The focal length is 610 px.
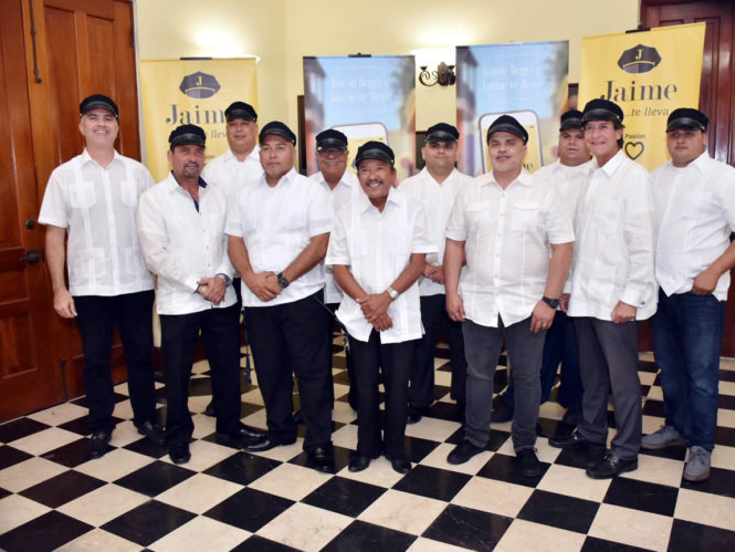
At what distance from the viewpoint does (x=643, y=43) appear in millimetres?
4185

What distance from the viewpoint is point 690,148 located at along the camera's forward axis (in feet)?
9.42

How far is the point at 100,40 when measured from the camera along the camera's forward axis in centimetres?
429

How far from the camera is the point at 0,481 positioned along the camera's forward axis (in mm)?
3053

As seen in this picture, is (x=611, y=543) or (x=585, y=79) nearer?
(x=611, y=543)

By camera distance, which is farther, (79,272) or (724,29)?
(724,29)

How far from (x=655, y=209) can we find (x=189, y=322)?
2.40 m

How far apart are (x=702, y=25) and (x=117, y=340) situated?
15.2 ft

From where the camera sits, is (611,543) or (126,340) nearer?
(611,543)

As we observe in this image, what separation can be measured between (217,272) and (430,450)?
147 cm

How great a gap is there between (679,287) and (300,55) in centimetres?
480

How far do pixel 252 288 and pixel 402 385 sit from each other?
2.90ft

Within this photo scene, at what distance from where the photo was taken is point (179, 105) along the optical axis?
4533 mm

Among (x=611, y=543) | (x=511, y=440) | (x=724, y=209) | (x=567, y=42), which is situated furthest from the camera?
(x=567, y=42)

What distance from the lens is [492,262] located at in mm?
2884

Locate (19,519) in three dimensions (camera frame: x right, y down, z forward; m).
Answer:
(-1.50, 1.05, 2.70)

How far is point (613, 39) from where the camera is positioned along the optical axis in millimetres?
4273

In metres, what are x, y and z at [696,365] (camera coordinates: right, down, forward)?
(1.58, 0.43, 2.90)

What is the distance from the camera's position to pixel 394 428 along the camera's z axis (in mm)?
3034

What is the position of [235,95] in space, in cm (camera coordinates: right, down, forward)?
(-98, -134, 461)

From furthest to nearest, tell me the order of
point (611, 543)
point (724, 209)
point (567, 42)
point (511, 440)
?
point (567, 42) > point (511, 440) > point (724, 209) > point (611, 543)

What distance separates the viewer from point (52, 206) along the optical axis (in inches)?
129

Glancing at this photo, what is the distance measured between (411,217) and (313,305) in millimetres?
692
